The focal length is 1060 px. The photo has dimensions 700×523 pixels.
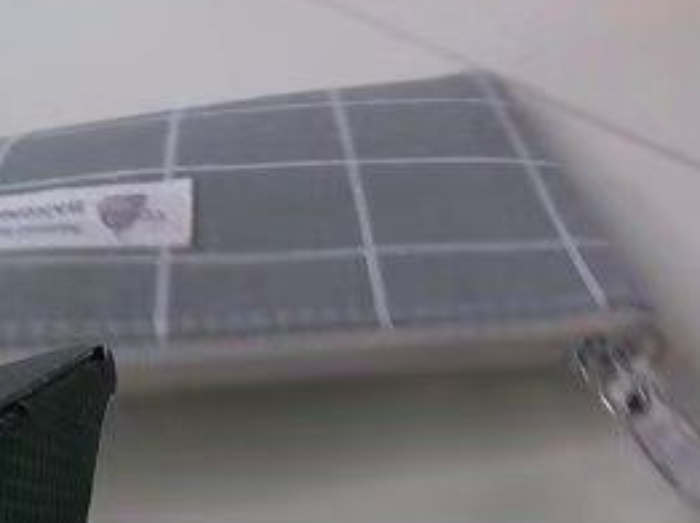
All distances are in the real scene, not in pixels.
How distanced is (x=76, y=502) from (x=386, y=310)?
107 millimetres

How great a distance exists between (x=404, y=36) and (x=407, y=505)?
0.600 feet

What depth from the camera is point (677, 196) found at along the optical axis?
0.261 meters

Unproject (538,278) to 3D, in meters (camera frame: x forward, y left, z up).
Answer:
(0.203, -0.036, -0.003)

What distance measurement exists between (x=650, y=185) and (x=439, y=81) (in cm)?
6.6

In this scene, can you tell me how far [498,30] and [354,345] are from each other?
0.576 ft

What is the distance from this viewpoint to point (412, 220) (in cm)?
22.1

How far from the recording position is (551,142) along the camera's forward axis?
0.925ft

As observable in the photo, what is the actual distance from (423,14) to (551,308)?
0.577ft

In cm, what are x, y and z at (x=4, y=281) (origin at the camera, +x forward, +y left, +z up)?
(20.4, 6.7, -0.4)

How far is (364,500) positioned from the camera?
196 millimetres

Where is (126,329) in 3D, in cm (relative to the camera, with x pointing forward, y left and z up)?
(18.9, 4.0, -1.2)

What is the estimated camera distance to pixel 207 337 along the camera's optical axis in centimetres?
18.6

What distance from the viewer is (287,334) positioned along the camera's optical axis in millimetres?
187

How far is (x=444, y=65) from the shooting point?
318 mm

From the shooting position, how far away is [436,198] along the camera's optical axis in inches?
9.06

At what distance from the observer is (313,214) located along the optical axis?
0.223 meters
